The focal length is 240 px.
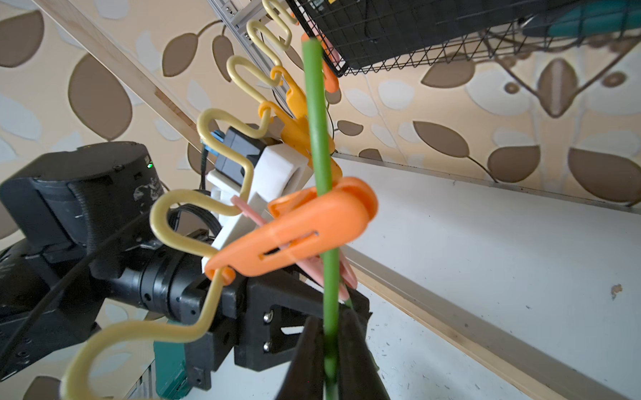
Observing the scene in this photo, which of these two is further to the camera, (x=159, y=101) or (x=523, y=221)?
(x=523, y=221)

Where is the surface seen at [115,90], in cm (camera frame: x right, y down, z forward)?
(-42.7, -21.3, 50.5)

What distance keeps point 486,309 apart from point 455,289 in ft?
0.146

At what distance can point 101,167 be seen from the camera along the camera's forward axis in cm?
15.0

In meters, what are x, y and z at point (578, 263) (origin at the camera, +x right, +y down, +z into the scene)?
(0.330, 0.076, 0.301)

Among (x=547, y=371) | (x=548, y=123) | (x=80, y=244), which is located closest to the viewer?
(x=80, y=244)

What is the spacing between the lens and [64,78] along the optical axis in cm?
46.2

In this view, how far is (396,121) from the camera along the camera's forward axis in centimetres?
47.0

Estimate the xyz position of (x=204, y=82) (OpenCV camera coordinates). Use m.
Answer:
(-0.284, -0.271, 0.590)

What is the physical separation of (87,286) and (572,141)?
19.76 inches

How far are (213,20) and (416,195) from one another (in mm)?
606

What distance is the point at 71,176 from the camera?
139mm

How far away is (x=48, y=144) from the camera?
475 millimetres

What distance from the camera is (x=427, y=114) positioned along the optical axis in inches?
15.90

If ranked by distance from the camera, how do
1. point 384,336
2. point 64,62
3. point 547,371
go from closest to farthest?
point 547,371 < point 384,336 < point 64,62

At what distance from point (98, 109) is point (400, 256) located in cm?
66.4

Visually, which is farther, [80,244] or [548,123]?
[548,123]

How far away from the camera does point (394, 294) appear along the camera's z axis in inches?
15.07

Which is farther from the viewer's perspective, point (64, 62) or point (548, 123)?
point (64, 62)

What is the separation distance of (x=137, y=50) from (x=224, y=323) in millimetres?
609

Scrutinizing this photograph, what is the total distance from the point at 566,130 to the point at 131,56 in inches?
29.79

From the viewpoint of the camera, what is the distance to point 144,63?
1.704 feet

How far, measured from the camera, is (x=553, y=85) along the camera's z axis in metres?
0.256
